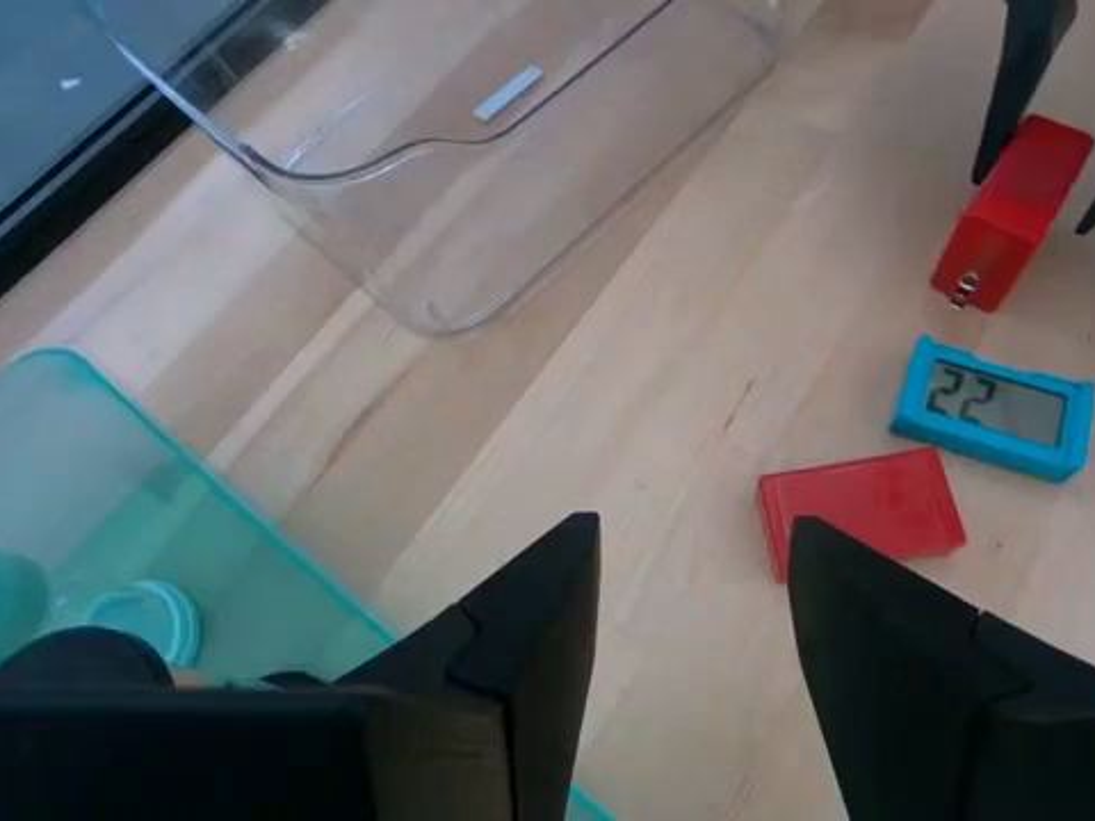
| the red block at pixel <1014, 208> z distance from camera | 0.257 metres |
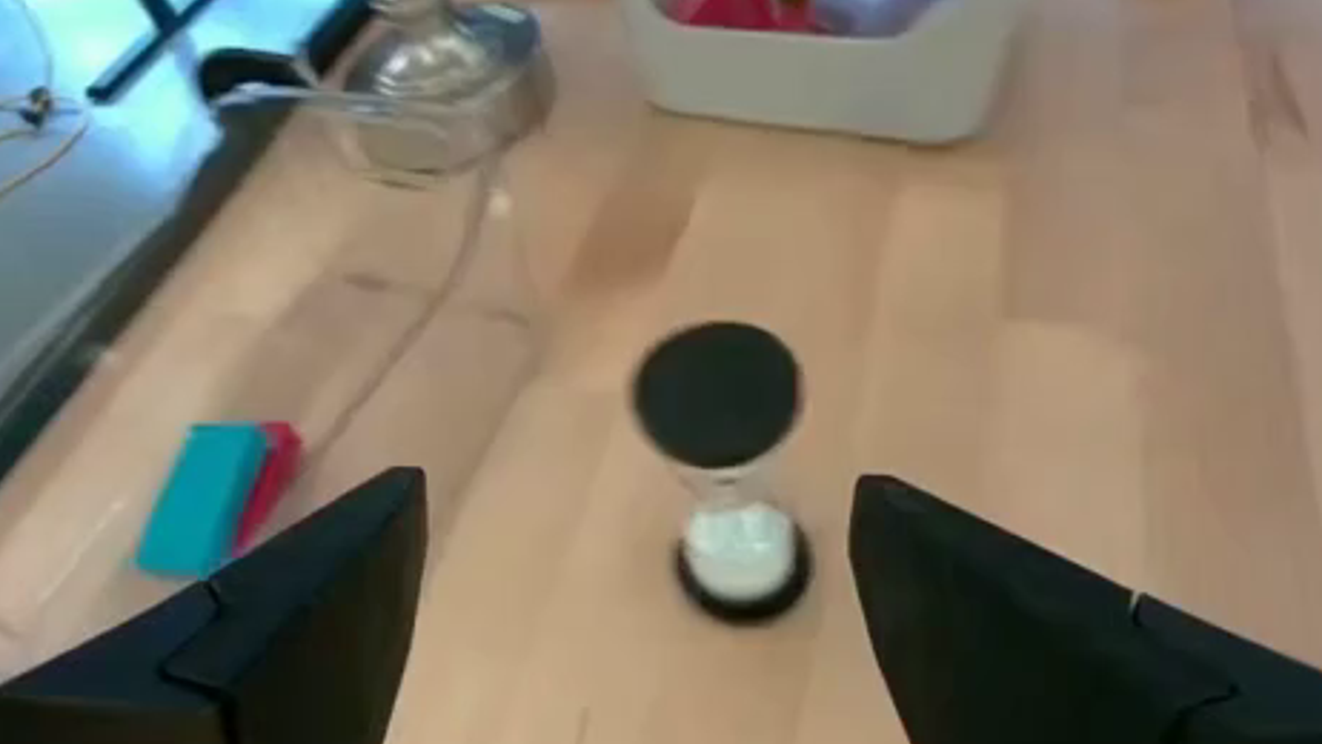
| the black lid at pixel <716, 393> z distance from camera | 0.251 metres |
